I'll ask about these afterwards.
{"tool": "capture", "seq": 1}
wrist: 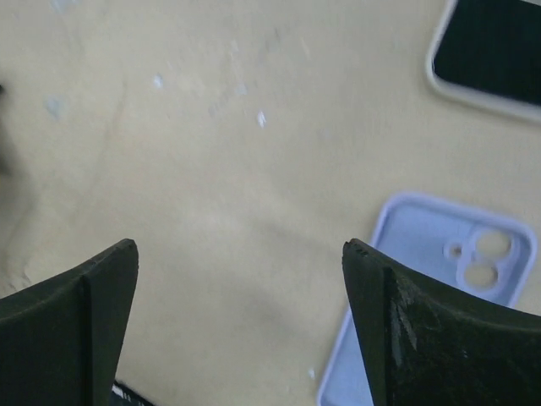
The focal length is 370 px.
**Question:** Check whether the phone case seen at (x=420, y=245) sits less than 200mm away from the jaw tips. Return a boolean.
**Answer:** True

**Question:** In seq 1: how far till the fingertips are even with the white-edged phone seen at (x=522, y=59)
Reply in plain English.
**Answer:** 74mm ahead.

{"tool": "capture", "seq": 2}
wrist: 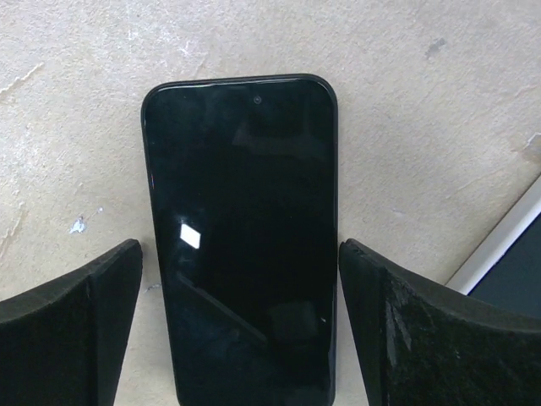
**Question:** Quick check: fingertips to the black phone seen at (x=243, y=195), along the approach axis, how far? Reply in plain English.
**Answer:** Something like 13mm.

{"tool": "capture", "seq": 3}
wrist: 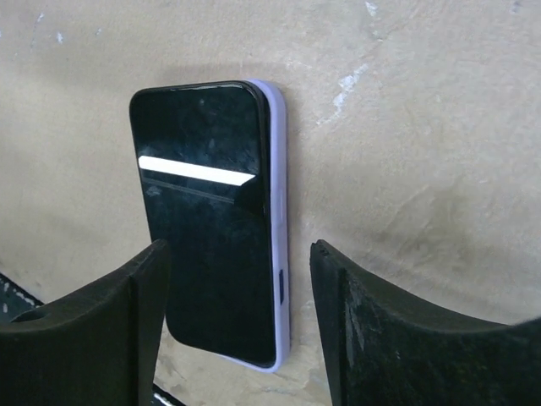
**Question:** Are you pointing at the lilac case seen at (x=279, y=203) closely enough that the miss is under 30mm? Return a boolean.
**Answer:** True

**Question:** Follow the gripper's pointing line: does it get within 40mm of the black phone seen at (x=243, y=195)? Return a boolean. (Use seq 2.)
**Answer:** True

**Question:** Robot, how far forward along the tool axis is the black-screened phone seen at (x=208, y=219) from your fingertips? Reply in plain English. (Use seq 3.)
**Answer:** 28mm.

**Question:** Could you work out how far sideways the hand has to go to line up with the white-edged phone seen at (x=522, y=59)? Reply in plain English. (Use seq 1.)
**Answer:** 128mm right, approximately.

